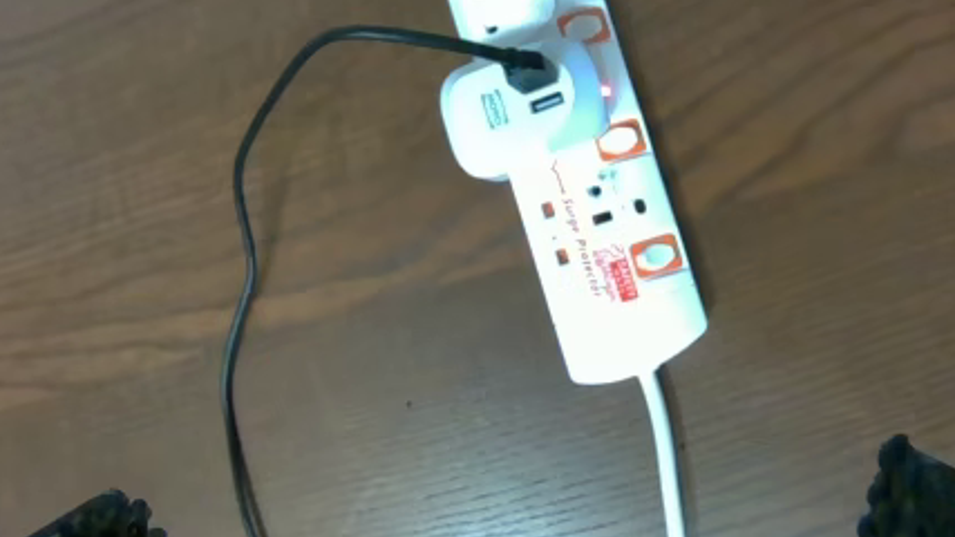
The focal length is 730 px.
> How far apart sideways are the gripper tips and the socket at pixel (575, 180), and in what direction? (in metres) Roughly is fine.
It comes to 0.04 metres right.
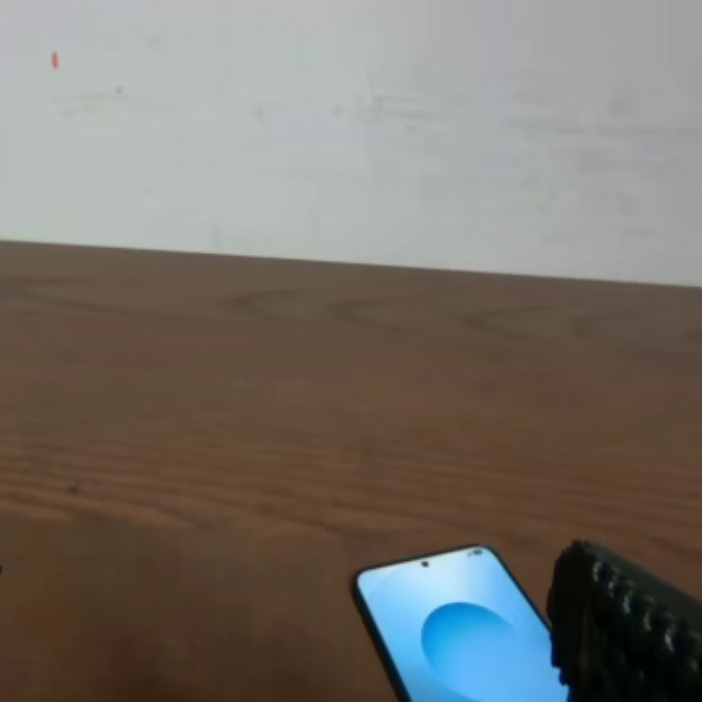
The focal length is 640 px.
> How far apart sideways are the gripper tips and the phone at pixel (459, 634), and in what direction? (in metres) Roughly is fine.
It comes to 0.08 metres right.
